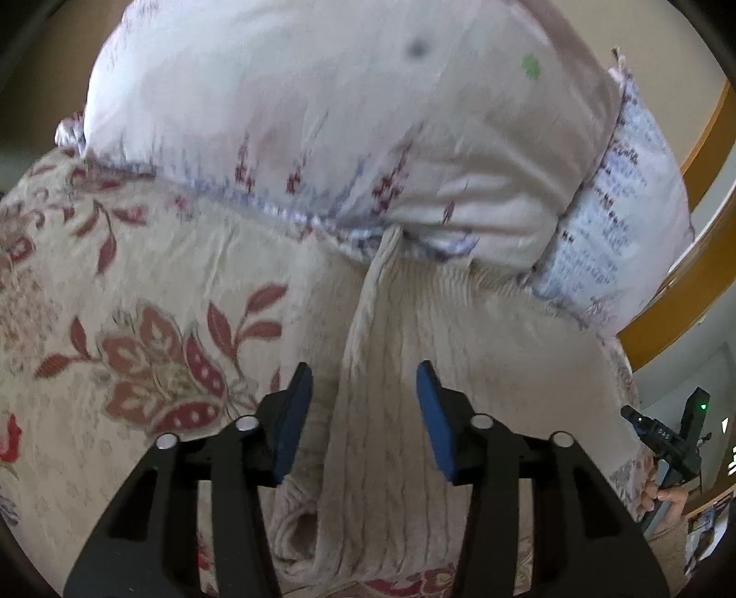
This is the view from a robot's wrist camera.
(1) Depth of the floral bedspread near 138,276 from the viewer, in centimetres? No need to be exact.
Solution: 13
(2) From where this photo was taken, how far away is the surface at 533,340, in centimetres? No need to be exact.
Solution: 28
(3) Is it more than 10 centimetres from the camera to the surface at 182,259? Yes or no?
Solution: Yes.
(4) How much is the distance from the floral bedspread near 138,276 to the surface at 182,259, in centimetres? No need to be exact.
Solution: 3
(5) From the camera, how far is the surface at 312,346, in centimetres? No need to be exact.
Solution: 14
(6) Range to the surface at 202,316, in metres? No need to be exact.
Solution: 0.14
